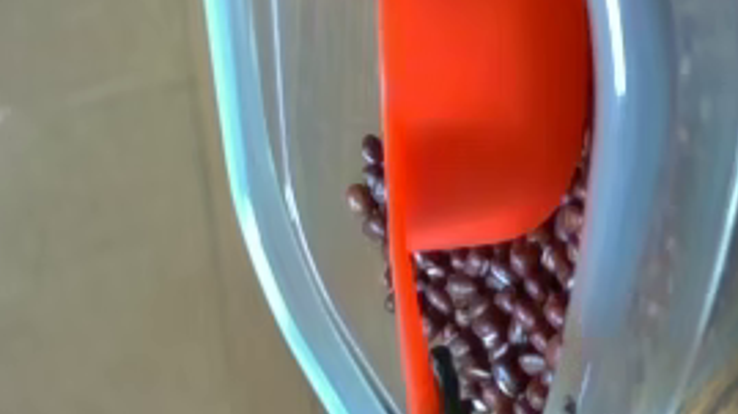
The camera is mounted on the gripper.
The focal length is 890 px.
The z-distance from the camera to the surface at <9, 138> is fifty-six centimetres.
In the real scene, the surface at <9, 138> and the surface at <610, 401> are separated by fifty-two centimetres, point to point.
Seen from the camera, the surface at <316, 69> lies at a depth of nineteen centimetres.
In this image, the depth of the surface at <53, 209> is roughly sixty centimetres.
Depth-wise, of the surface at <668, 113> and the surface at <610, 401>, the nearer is the surface at <668, 113>.
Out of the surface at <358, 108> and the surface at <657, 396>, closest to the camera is the surface at <657, 396>.
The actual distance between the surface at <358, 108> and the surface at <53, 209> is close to forty-five centimetres.
